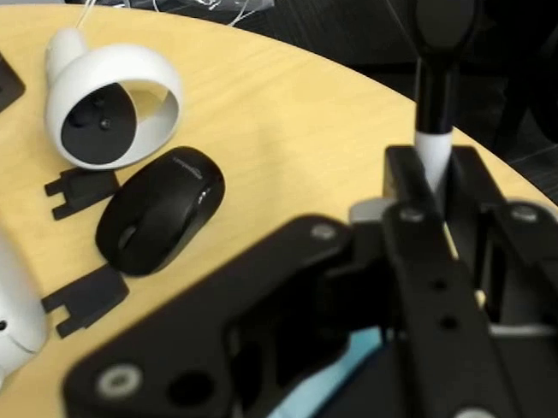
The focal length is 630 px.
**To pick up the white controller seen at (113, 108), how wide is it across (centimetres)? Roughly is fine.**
9cm.

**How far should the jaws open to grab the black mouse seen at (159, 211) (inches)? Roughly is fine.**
2in.

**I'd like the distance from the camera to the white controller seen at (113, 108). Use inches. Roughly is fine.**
18in.

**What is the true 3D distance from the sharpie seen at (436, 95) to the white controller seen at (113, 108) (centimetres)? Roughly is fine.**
34cm.

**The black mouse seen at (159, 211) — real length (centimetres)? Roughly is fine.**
10cm.

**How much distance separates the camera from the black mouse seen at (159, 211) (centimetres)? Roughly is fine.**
41cm.

